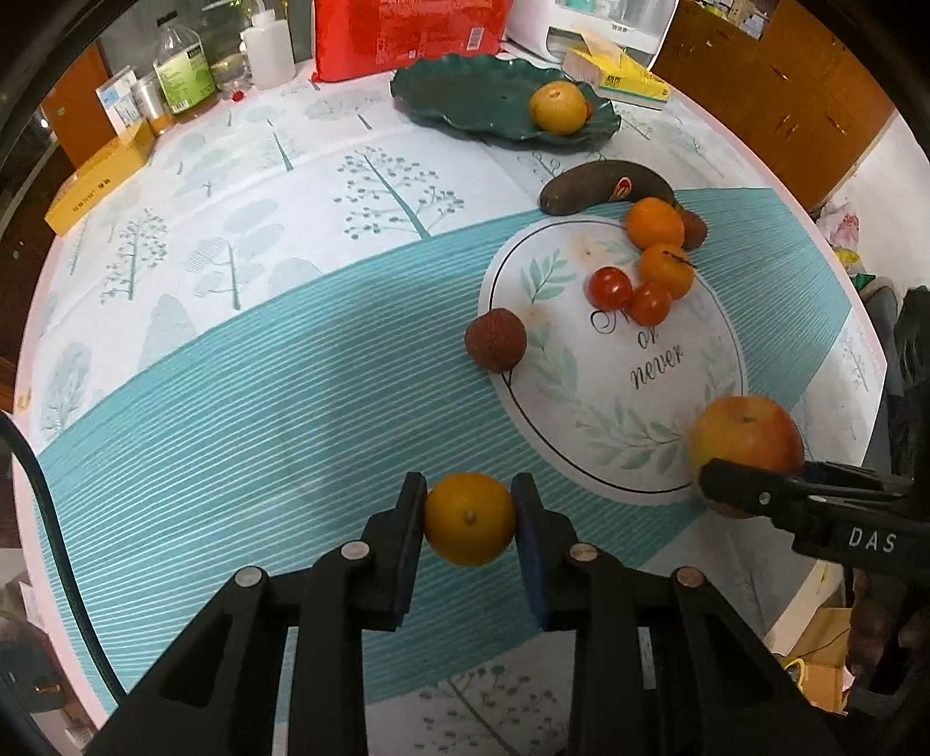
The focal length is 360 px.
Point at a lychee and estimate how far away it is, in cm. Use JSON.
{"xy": [495, 340], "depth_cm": 16.4}
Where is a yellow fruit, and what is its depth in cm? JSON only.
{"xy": [558, 107], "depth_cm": 23.2}
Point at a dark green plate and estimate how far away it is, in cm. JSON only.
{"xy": [465, 95], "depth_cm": 28.1}
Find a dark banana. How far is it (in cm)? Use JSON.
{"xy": [604, 189], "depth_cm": 22.1}
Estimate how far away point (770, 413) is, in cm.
12.7
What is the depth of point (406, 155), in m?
0.242
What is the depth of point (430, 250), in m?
0.209
